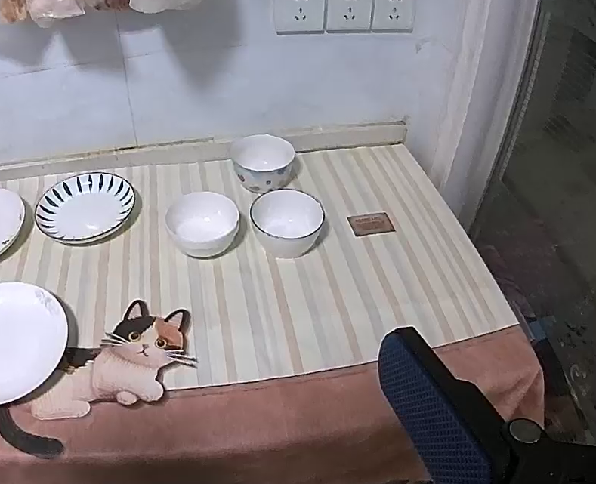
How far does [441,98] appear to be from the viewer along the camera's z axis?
882 millimetres

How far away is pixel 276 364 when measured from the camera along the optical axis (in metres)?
0.604

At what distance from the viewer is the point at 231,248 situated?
741 millimetres

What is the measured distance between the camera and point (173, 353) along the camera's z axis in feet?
1.956

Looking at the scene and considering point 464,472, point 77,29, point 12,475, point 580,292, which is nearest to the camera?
point 464,472

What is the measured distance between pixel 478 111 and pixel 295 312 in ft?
1.630

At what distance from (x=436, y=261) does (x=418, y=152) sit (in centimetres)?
33.6

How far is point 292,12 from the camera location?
73.1 centimetres

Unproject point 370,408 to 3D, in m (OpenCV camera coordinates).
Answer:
(0.100, 0.212, 0.567)

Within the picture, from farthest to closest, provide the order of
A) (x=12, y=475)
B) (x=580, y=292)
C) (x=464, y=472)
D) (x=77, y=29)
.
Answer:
1. (x=580, y=292)
2. (x=77, y=29)
3. (x=12, y=475)
4. (x=464, y=472)

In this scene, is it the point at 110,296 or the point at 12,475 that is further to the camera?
the point at 110,296

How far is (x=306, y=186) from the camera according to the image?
0.866m

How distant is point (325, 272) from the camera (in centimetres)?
72.4

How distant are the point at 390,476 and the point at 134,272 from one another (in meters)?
0.517

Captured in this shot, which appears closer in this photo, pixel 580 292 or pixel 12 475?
pixel 12 475

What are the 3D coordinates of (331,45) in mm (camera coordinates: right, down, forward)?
(73, -353, 799)

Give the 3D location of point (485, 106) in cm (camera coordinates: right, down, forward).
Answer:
(35.8, -23.6, 78.9)

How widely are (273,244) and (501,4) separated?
54.9 cm

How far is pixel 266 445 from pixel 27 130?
0.689m

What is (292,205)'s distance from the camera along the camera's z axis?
0.774 metres

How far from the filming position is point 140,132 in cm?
82.4

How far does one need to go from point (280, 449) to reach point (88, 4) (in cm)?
64.8
